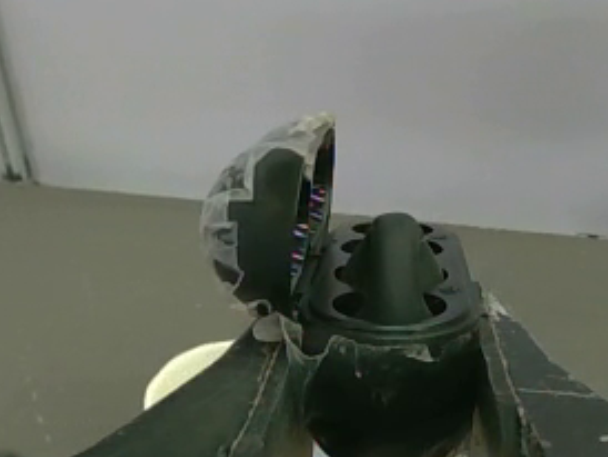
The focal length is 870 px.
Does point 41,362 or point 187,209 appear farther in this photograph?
point 187,209

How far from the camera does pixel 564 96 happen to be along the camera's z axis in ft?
2.58

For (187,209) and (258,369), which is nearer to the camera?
(258,369)

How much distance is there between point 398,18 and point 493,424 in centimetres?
75.2

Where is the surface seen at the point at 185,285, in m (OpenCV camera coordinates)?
(-0.101, 0.048, 0.765)

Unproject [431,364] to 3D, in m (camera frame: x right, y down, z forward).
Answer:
(0.016, 0.017, 0.107)

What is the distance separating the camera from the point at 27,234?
876 millimetres

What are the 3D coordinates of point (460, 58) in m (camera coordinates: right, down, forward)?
(0.148, -0.160, 0.803)

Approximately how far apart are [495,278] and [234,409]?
0.66m

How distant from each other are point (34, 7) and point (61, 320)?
373 mm

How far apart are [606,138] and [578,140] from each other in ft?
0.09

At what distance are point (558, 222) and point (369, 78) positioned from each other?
0.24 metres

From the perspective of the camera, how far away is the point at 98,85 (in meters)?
0.95

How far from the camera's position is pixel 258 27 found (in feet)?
2.81

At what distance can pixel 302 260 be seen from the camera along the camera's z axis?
0.12m

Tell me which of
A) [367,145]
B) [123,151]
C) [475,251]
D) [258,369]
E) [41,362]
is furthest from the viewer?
[123,151]

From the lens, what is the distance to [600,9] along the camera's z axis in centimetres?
73.8

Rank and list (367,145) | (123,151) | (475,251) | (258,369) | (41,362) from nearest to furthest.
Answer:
(258,369) → (41,362) → (475,251) → (367,145) → (123,151)

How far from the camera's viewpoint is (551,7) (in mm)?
751

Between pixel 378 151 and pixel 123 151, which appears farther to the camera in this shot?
pixel 123 151

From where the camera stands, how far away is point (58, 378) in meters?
0.67

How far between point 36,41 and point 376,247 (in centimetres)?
90.9

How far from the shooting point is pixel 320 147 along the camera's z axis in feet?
0.42
